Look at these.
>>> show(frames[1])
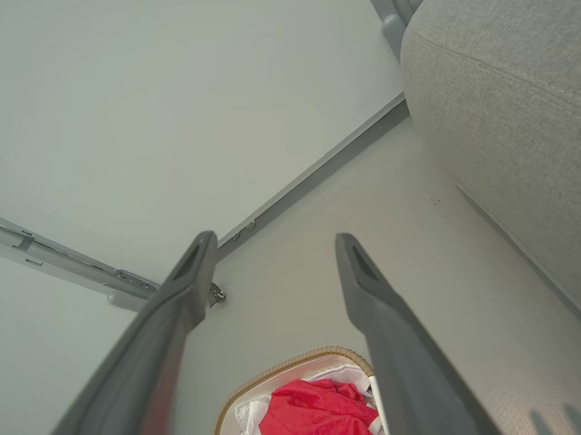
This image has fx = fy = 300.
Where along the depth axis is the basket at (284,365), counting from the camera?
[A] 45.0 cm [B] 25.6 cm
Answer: A
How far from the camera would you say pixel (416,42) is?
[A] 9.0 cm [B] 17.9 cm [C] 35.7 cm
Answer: C
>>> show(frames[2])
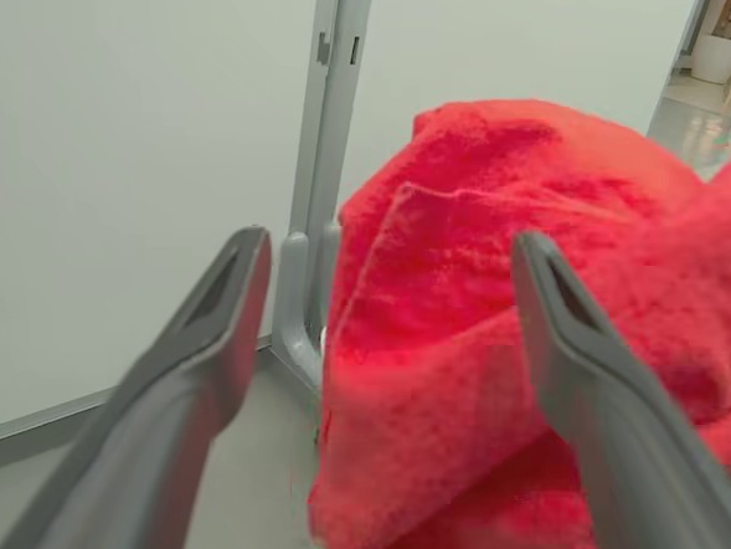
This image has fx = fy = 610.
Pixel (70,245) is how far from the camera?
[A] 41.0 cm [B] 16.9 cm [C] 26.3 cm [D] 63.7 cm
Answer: D
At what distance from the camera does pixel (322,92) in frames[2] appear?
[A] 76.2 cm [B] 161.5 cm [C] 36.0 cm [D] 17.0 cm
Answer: A
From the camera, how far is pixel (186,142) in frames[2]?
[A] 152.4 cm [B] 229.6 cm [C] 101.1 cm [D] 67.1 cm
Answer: D
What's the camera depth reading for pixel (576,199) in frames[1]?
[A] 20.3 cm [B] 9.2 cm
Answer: A
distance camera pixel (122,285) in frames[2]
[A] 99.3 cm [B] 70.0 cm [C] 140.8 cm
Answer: B
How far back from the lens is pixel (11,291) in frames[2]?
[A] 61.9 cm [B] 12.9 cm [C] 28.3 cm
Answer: A
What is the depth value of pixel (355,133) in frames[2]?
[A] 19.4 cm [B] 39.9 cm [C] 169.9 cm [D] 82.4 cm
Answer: D
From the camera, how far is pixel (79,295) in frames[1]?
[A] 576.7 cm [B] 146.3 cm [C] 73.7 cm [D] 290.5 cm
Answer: C
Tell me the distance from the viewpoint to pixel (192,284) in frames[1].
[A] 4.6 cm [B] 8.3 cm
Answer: B
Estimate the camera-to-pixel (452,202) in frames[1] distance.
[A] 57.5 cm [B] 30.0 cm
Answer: A
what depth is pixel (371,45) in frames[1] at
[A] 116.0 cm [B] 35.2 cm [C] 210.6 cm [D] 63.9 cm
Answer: D
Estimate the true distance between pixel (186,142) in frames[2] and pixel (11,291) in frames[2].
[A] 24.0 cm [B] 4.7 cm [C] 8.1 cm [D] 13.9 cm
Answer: A
